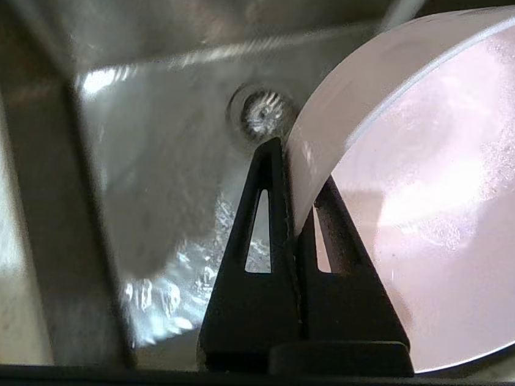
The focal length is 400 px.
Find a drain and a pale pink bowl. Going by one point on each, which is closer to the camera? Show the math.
Drain: at (261, 108), depth ≈ 53.8 cm
Pale pink bowl: at (473, 111), depth ≈ 16.0 cm
Comparison: 16.0 < 53.8
Answer: pale pink bowl
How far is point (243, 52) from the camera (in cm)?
55.2
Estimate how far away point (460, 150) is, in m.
0.170
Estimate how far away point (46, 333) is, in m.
0.253
